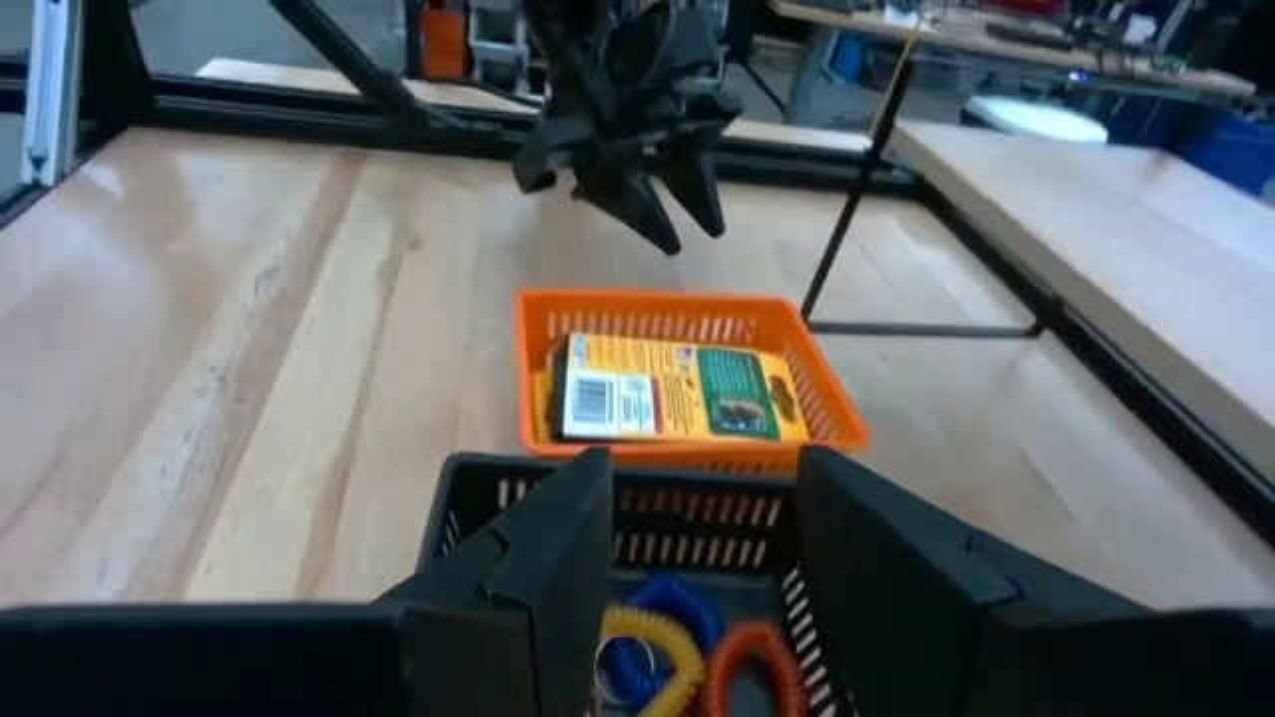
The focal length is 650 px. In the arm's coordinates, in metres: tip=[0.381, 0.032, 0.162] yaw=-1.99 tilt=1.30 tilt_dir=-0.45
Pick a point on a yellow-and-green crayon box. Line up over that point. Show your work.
Yellow-and-green crayon box: at (678, 389)
Spot straight below the gripper: below the picture
Error right in the picture ≈ 0.022 m
Error up in the picture ≈ 0.165 m
Picture right, in the arm's axes = (cos(yaw), sin(yaw)) = (cos(-1.99), sin(-1.99)) = (-0.407, -0.913)
Picture up, in the arm's axes = (-sin(yaw), cos(yaw)) = (0.913, -0.407)
Move = error right × picture right + error up × picture up = 0.022 × (-0.407, -0.913) + 0.165 × (0.913, -0.407) = (0.142, -0.087) m
New position = tip + move = (0.381, 0.032) + (0.142, -0.087) = (0.523, -0.055) m
Distance to move = √(0.142² + (-0.087)²) = 0.167 m
Lined up before the move (within 0.02 m)? 0.167 ≥ 0.02, so no
